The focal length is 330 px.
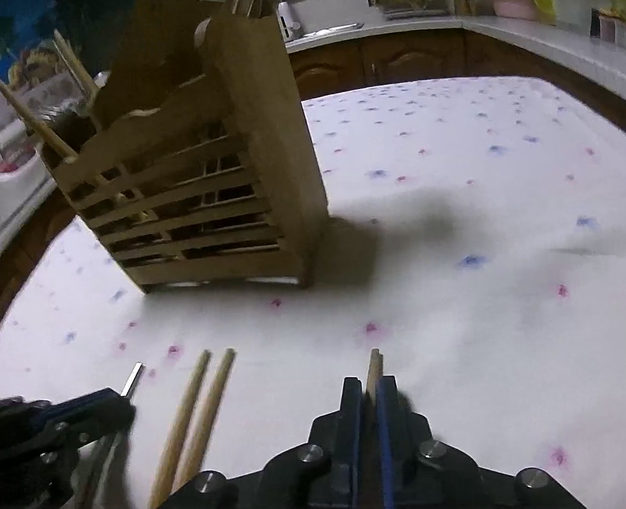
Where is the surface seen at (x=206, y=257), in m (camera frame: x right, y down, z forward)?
(-0.060, 0.001, 0.180)

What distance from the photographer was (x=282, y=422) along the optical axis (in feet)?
0.401

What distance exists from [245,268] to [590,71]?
0.475 meters

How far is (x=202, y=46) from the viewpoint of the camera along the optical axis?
98 mm

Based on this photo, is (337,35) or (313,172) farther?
(337,35)

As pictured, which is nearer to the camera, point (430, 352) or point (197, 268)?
point (430, 352)

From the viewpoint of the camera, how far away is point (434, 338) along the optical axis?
0.419ft

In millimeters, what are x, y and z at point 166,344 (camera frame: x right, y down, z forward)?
(-88, 49, 178)

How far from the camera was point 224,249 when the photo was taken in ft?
0.578

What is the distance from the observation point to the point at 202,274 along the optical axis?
192mm

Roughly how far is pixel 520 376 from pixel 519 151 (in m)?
0.189

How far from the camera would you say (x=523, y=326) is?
0.116 m

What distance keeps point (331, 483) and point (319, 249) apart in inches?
5.51

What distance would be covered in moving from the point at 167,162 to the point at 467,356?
0.153 metres

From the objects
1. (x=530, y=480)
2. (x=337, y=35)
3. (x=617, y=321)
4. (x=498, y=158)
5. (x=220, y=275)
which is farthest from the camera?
(x=337, y=35)

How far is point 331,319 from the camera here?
15.4 centimetres

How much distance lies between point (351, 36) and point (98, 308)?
1094 mm

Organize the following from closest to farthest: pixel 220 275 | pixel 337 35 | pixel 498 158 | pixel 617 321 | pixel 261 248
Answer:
pixel 617 321, pixel 261 248, pixel 220 275, pixel 498 158, pixel 337 35

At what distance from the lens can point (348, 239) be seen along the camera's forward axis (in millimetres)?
192

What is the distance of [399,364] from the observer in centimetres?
12.5

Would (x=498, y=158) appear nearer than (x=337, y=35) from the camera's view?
Yes

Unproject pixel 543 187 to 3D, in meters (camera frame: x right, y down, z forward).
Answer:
(0.145, -0.049, 0.175)

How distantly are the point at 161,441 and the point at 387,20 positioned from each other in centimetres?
161.8
